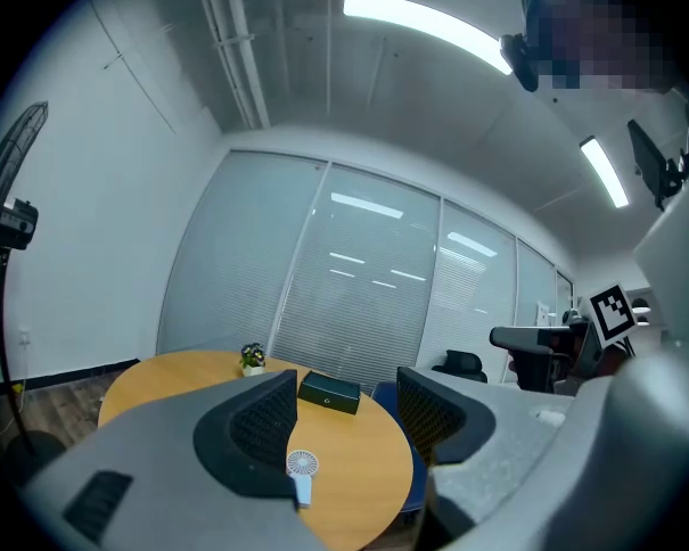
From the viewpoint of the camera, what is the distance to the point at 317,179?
143.3cm

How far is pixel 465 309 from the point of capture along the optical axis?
1274 mm

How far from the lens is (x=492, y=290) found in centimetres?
133.2

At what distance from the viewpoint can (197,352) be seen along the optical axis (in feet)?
2.150

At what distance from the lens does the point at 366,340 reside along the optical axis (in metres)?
1.191

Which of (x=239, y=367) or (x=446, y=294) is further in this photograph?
(x=446, y=294)

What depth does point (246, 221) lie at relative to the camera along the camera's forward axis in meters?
1.315

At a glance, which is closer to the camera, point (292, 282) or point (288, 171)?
point (292, 282)

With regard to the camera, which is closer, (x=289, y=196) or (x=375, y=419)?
(x=375, y=419)

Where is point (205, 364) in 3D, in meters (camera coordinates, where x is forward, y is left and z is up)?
(0.577, 0.604, -0.381)

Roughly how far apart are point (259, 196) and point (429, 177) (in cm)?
165.2

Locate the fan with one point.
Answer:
[301,471]

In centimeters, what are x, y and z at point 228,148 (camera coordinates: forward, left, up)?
(144.5, 127.6, 139.7)

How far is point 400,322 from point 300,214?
1.166 m

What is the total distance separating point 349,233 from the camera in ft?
4.413

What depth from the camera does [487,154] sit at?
1718mm

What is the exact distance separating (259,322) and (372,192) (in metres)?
1.416

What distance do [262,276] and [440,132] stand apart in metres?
2.659
